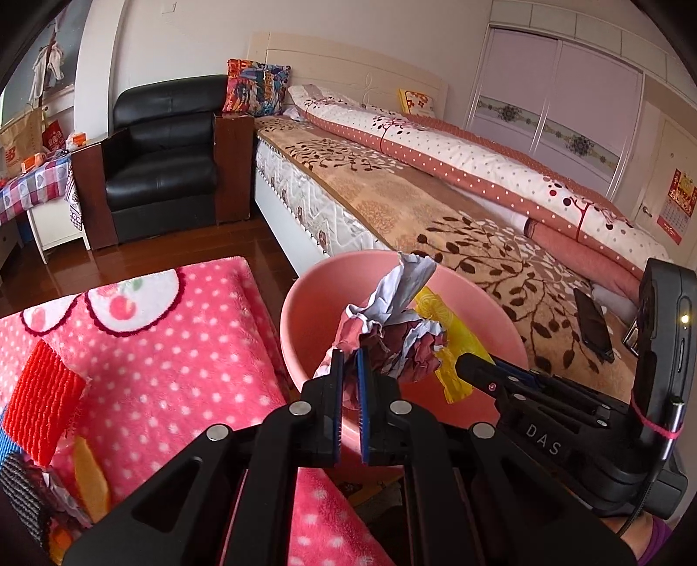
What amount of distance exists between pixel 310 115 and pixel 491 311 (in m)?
1.218

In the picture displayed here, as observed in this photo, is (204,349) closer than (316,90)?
Yes

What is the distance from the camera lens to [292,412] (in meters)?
0.071

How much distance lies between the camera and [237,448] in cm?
6.0

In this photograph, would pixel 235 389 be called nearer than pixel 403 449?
No

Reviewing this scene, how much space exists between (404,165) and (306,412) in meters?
0.751

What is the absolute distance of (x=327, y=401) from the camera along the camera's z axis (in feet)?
0.261

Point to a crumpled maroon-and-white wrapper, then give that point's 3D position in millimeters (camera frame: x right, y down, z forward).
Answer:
(392, 331), at (21, 22, 128)

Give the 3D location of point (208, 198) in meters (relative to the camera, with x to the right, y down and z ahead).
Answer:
(-0.657, -0.414, 1.083)

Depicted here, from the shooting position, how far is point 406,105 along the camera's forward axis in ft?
5.643

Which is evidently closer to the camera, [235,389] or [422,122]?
[235,389]

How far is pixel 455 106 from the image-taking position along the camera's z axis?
209.4cm

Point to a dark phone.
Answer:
(593, 322)

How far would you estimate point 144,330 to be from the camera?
0.611ft

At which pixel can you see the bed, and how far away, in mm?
(436, 209), 479 mm

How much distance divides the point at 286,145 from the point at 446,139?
512 mm

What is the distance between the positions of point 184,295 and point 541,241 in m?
0.594

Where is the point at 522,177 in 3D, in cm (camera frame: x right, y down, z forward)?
(34.8, -22.1, 42.7)

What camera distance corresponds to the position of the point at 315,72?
1351 mm

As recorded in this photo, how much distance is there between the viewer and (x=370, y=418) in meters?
0.072
